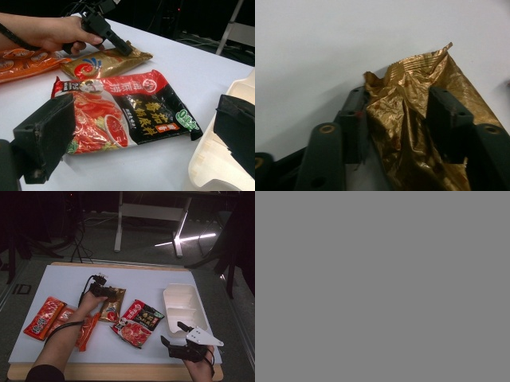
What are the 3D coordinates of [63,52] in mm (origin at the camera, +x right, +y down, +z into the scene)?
(-158, -105, 424)

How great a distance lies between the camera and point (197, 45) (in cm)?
200.4

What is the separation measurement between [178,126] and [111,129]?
0.097 meters

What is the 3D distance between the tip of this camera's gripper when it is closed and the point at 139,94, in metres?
0.186

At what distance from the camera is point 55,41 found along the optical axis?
0.358m

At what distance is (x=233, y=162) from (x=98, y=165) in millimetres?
178

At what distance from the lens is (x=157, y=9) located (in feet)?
4.900

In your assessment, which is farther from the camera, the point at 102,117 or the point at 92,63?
the point at 92,63

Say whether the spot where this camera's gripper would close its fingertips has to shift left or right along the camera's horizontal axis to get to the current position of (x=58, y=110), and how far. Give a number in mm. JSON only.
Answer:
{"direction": "left", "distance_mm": 38}

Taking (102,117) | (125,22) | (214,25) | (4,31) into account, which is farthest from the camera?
(214,25)

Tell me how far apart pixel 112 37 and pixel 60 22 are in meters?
0.109

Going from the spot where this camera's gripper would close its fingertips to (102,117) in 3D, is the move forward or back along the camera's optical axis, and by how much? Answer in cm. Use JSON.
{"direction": "forward", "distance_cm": 12.2}

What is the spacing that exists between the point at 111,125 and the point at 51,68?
217mm

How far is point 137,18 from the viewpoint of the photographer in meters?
1.592

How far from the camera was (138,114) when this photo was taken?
10.46 inches

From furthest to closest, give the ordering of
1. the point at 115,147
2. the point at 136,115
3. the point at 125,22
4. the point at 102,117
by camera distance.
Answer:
the point at 125,22 > the point at 136,115 > the point at 102,117 > the point at 115,147

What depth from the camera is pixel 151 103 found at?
29.2 cm

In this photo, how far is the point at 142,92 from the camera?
30.4cm

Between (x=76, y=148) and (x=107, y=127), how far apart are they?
0.045 meters

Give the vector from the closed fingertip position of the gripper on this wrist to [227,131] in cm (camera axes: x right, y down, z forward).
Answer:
(4.0, 1.1, -2.9)

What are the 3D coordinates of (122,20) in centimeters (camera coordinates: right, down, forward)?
(-4.9, -71.7, 164.4)

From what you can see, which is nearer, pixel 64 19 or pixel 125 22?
pixel 64 19

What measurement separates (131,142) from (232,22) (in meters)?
1.676

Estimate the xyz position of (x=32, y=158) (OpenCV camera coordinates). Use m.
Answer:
(-0.035, 0.023, 0.064)

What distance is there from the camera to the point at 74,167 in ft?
0.706

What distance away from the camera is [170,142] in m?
0.250

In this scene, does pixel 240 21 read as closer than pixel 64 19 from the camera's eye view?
No
